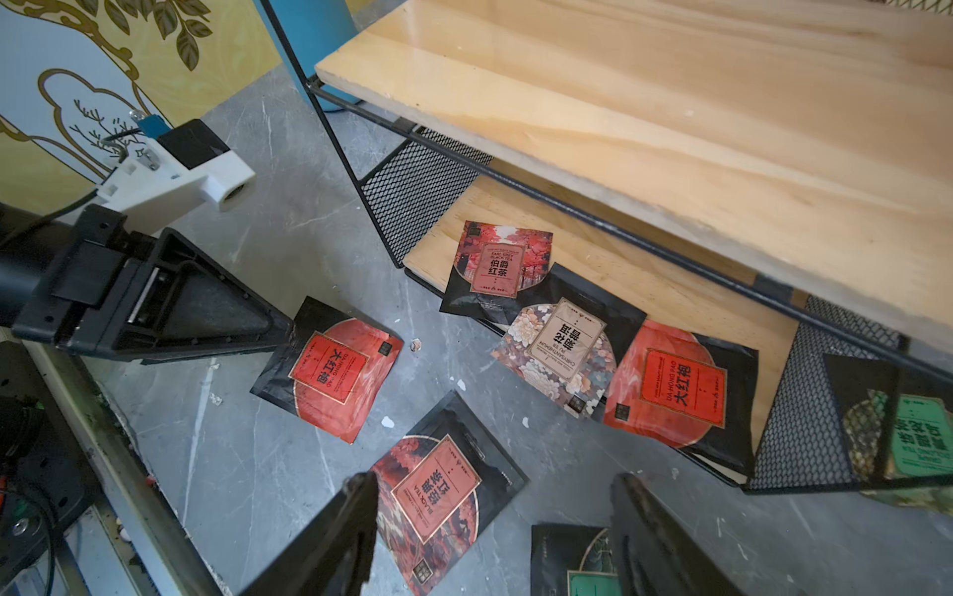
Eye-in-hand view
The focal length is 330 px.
The gripper tips — how far from the dark red bag @ (443, 489)? Roughly is fine. Answer: My estimate: 6 inches.
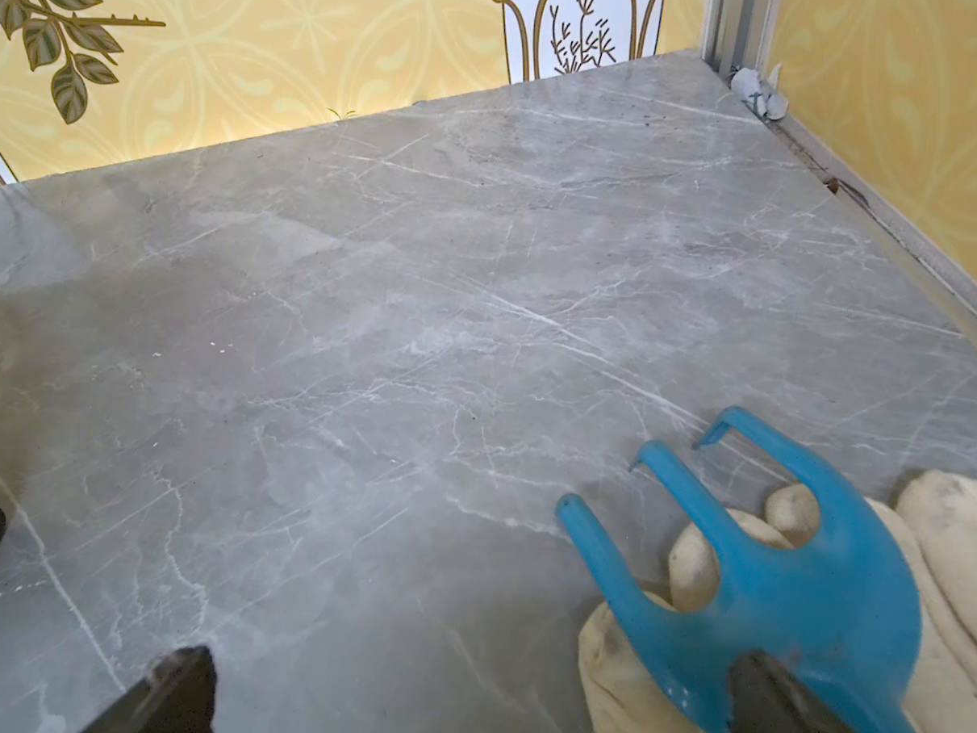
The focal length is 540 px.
The gripper tips — how far from the blue hand rake @ (791, 575)? Roughly is fine. Answer: My estimate: 4 inches.
